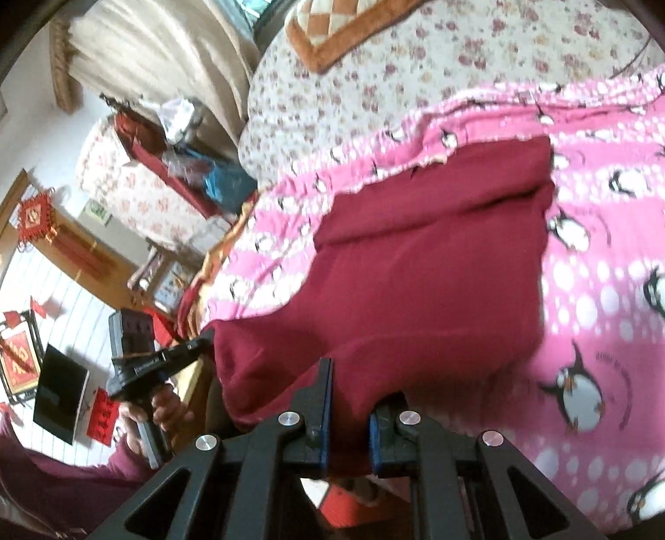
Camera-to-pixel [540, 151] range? 231 mm.
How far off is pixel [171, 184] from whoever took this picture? 1097 mm.
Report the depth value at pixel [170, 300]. 1450 mm.
